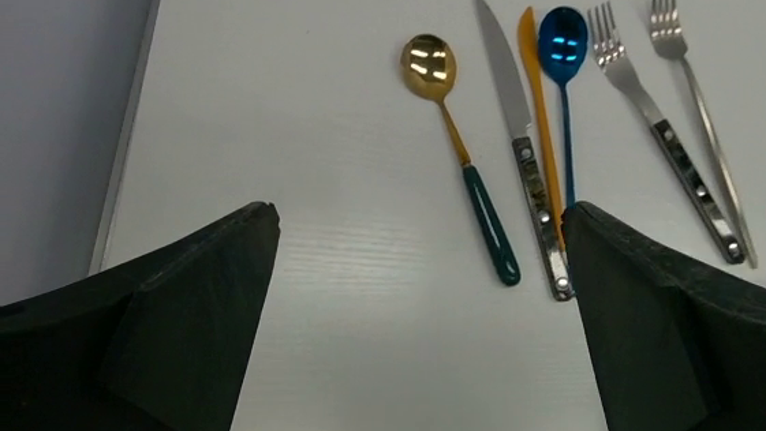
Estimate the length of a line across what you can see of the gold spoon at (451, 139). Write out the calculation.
Actual size ≈ 17.7 cm
Edge pixels: (417, 35), (498, 277)
Size in the image = √((498 − 417)² + (277 − 35)²) = 255 px
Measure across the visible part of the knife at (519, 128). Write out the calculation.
Actual size ≈ 22.5 cm
Edge pixels: (486, 3), (566, 299)
Size in the image = √((566 − 486)² + (299 − 3)²) = 307 px
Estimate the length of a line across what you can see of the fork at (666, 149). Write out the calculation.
Actual size ≈ 21.6 cm
Edge pixels: (590, 10), (728, 262)
Size in the image = √((728 − 590)² + (262 − 10)²) = 287 px
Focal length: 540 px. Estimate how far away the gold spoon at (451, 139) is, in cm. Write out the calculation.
Depth = focal length × actual size / size in the image = 540 × 17.7 / 255 = 37.5 cm
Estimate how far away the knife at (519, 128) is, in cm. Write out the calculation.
Depth = focal length × actual size / size in the image = 540 × 22.5 / 307 = 39.6 cm
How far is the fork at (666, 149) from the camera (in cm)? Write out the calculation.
Depth = focal length × actual size / size in the image = 540 × 21.6 / 287 = 40.6 cm
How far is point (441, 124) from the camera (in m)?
0.382
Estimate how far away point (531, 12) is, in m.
0.414
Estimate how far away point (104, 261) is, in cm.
32.9
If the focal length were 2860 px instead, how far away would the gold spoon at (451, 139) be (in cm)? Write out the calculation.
Depth = focal length × actual size / size in the image = 2860 × 17.7 / 255 = 198.5 cm
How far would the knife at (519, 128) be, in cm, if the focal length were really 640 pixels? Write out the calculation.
Depth = focal length × actual size / size in the image = 640 × 22.5 / 307 = 46.9 cm
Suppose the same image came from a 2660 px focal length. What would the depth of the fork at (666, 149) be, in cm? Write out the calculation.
Depth = focal length × actual size / size in the image = 2660 × 21.6 / 287 = 200.2 cm
